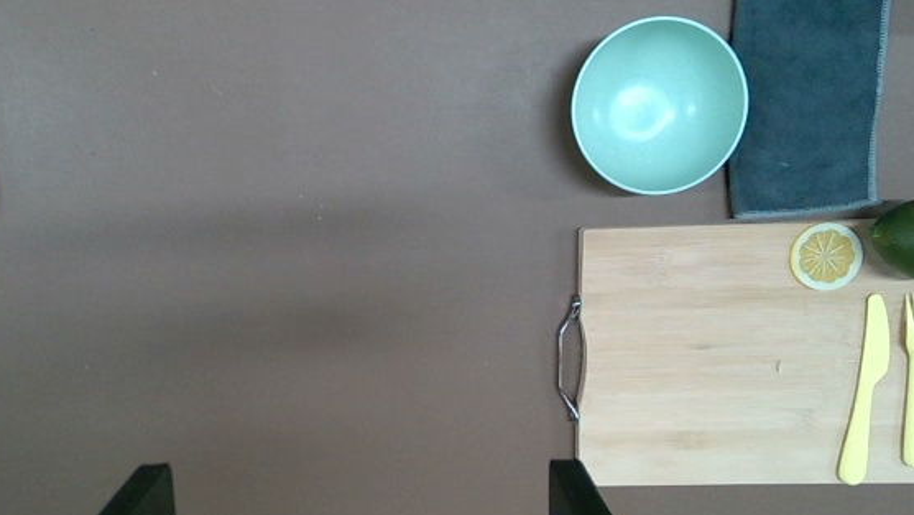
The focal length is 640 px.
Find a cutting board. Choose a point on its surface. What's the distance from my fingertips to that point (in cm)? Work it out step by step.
Where the fingertips would meet: pixel (363, 471), depth ~ 16.4 cm
Cutting board: pixel (720, 367), depth ~ 55.6 cm
Ahead = object depth - fingertip depth = 55.6 - 16.4 = 39.2 cm
Right of the fingertips ~ 28.8 cm
Down from the fingertips ~ 5.3 cm
Distance = sqrt(ahead**2 + right**2 + down**2) = sqrt(39.2**2 + 28.8**2 + 5.3**2) = 48.9 cm
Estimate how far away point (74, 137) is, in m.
0.554
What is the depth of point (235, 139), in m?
0.549
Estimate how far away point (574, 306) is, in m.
0.556
